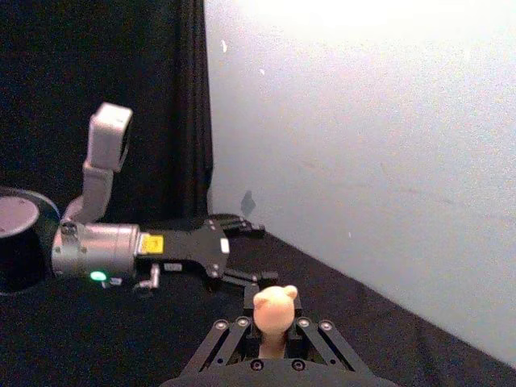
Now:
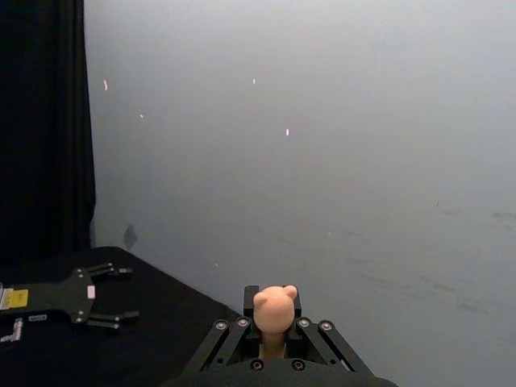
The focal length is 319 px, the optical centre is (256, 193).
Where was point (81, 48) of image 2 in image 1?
[201, 13]
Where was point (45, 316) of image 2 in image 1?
[180, 266]
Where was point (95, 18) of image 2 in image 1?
out of view
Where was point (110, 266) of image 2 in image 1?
[242, 221]
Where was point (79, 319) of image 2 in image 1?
[214, 274]
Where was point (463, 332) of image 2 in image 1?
out of view
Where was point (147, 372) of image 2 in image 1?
hidden
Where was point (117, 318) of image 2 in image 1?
[254, 278]
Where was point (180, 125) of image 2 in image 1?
[308, 74]
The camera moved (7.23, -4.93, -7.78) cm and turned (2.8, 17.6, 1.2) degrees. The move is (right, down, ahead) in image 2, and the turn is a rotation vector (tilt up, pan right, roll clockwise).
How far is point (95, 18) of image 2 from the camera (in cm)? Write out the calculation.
In image 1: out of view, so can't triangulate
Estimated depth ≈ 88.9 cm
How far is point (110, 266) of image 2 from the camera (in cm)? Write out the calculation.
In image 1: (242, 221)
Lens distortion: small
Without the rotation = (242, 221) rotated by (-2.8, -17.6, -1.2) degrees = (140, 241)
Shift in x = 140 - 110 = 30 px
Pixels from centre = 140 - 256 = -116 px
Depth = (focal length * move right - pixels from centre * move ahead) / shift = (319 * 7.23 - (-116) * (-7.78)) / 30 = (2306.37 - 902.48) / 30 = 1403.89 / 30 = 46.8 cm
